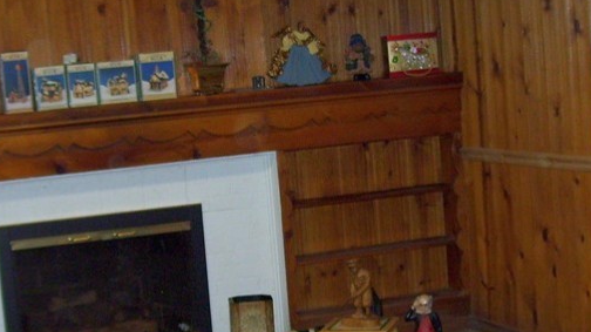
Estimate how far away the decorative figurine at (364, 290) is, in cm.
577.3
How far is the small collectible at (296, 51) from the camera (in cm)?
589.0
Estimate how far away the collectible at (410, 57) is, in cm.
650.3
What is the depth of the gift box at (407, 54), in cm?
650.3
